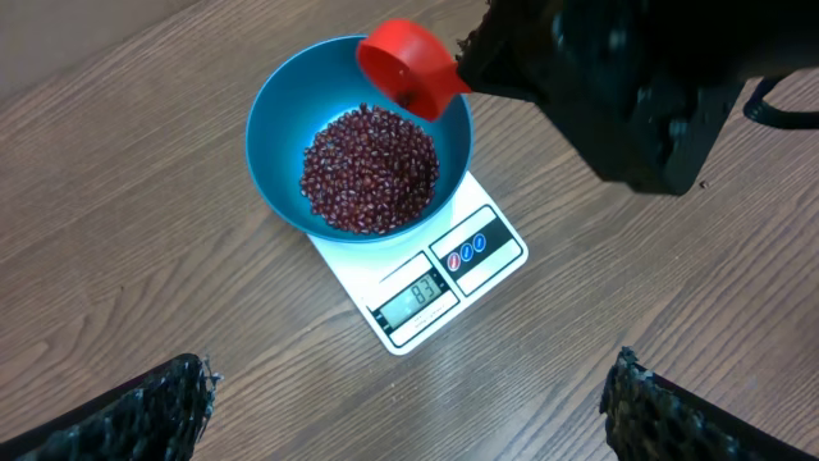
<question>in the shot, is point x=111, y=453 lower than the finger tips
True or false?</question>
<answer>True.</answer>
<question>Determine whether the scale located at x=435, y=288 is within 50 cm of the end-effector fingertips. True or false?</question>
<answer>True.</answer>
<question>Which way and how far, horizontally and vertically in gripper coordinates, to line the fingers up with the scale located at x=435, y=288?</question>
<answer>Right: 2.1 cm, then down: 13.0 cm.</answer>
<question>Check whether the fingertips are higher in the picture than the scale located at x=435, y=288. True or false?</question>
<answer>False.</answer>
